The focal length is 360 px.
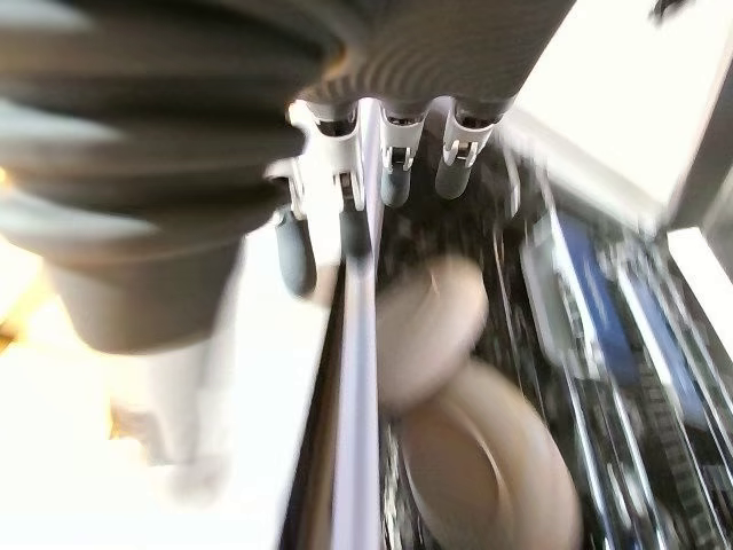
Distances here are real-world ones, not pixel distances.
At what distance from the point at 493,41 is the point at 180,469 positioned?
0.659 ft

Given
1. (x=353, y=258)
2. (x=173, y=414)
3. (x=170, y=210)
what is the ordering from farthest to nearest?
(x=353, y=258), (x=173, y=414), (x=170, y=210)

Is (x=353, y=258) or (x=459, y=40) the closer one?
(x=459, y=40)

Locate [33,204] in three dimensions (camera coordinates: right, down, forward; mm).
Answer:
(-47, -13, 54)

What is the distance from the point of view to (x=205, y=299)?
0.226 ft

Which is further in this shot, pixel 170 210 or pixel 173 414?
pixel 173 414

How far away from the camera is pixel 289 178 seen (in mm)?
70

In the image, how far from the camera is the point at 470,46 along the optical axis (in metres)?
0.062

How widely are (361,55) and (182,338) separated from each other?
0.060 meters

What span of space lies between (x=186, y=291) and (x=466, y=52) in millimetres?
64

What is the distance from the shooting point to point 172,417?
94 millimetres

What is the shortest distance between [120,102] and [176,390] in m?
0.060

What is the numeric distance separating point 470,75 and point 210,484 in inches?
7.38

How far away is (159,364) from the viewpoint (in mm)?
72

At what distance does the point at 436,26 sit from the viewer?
5.9 centimetres

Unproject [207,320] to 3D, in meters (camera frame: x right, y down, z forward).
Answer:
(-0.029, 0.005, 0.073)

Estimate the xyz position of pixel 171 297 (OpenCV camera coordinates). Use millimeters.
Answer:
(-32, 1, 64)

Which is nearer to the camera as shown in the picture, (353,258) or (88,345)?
(88,345)

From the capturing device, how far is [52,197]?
0.054 m

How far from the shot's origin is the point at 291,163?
6.7 centimetres

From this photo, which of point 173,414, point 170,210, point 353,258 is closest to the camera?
point 170,210

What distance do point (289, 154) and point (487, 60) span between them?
3.9cm

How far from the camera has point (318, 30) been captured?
2.11 inches
